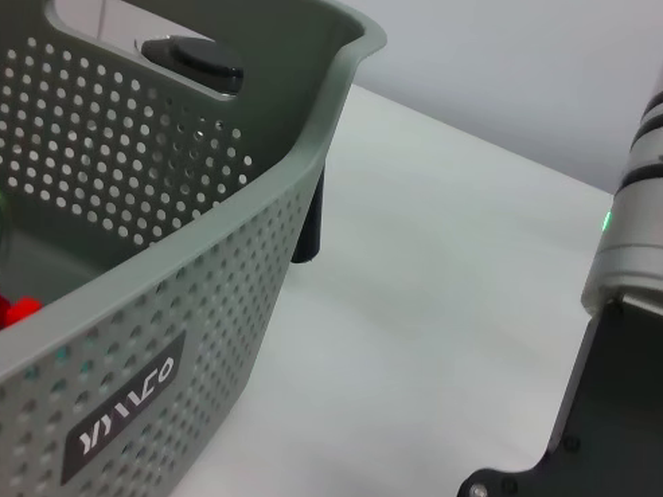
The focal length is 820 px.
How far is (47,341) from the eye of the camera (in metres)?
0.167

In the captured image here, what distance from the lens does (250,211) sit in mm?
244

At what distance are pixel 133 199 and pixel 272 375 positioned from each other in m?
0.120

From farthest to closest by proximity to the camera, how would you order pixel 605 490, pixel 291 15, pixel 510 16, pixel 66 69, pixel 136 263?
pixel 510 16 → pixel 66 69 → pixel 291 15 → pixel 605 490 → pixel 136 263

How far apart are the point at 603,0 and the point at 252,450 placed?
2.057ft

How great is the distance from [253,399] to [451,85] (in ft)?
1.893

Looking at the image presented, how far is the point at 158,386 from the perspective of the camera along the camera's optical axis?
25.5cm

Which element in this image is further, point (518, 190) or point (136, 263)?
point (518, 190)

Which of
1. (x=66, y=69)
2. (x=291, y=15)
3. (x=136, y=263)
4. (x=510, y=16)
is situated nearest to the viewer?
(x=136, y=263)

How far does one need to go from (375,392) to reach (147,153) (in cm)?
17.6

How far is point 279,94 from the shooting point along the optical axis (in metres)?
0.382

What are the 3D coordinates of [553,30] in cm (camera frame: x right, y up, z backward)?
(22.4, 22.1, -84.0)

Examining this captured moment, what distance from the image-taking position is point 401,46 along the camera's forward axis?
2.958ft

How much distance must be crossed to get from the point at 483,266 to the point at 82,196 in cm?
30.6

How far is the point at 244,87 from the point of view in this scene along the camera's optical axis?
0.388 meters

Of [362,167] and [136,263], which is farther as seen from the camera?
[362,167]

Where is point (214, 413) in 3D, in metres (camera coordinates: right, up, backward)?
(-0.049, -0.069, -0.343)

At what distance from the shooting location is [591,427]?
259mm

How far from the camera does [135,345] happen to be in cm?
22.3

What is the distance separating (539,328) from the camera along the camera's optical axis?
0.560m

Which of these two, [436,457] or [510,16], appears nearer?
[436,457]

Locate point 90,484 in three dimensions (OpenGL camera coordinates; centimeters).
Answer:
(-7.0, -6.9, -23.8)

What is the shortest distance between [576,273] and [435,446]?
0.284 metres
